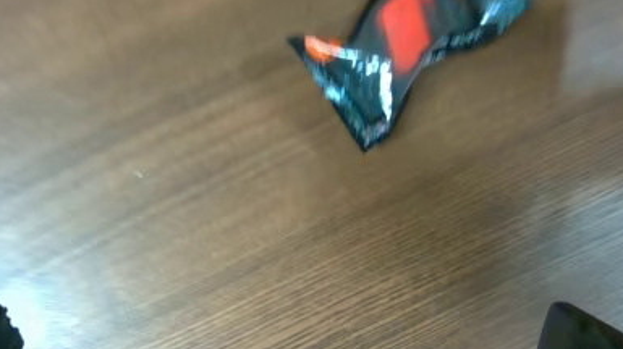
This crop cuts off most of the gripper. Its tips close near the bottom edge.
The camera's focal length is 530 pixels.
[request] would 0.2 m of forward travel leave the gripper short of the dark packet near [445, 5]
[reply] yes
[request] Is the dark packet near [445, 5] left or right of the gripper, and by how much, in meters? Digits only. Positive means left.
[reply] -0.100
